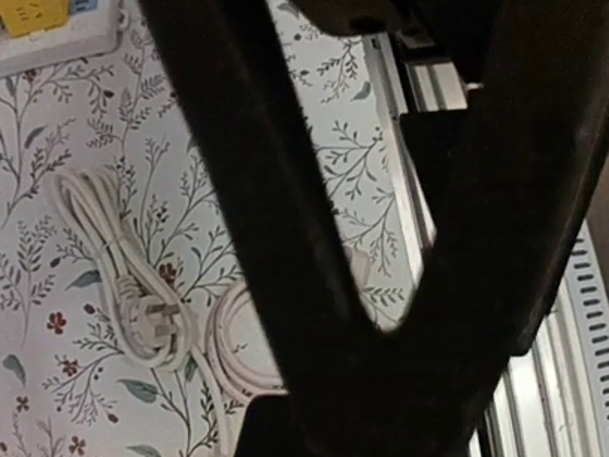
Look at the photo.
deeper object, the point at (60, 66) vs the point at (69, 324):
the point at (60, 66)
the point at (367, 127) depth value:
427 mm
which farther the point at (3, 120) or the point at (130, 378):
the point at (3, 120)
